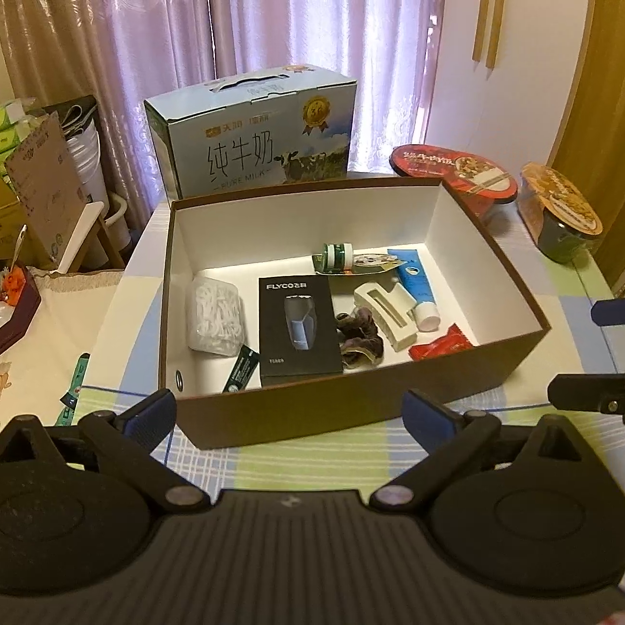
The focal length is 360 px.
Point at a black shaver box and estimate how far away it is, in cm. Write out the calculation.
Pixel: (297, 328)
Edge pixels: (259, 332), (334, 320)
Span in pixels = sqrt((334 - 259)^2 + (332 - 320)^2) = 76 px
Real span: about 7.7 cm
Depth = focal length * real span / span in pixels = 360 * 7.7 / 76 = 36.5 cm
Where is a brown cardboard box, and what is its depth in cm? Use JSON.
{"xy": [49, 203], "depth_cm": 91.0}
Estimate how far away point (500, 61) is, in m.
0.638
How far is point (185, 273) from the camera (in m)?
0.411
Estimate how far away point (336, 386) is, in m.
0.252
